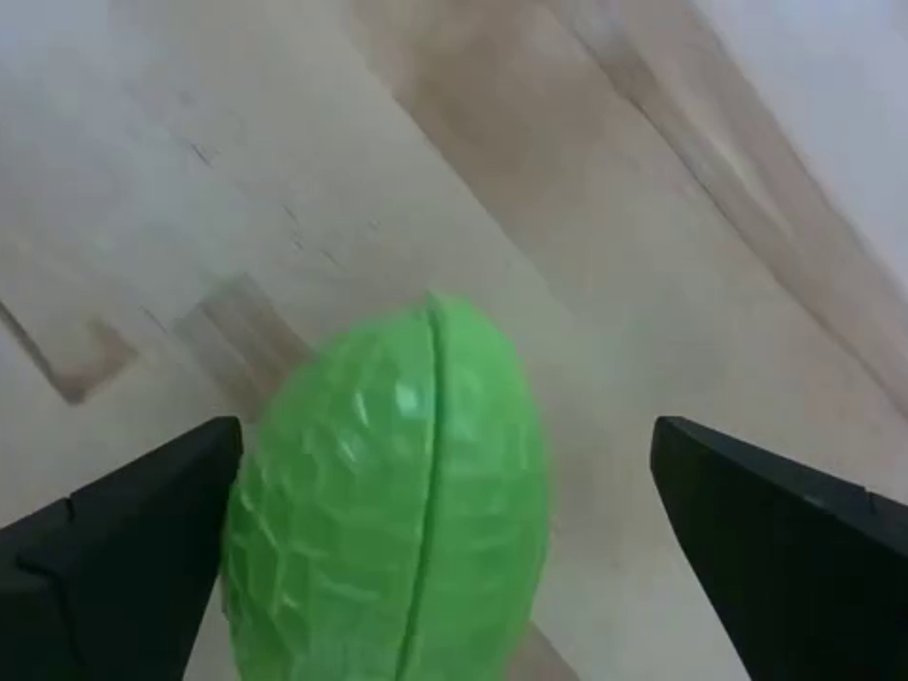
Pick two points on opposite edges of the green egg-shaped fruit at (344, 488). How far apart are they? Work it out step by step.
Real span ≈ 4.4 cm
Edges: (235, 488), (545, 488)
Span in pixels = 545 - 235 = 310 px
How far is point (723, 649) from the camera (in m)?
0.124
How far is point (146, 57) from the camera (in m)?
0.122
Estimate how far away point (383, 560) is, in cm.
7.7
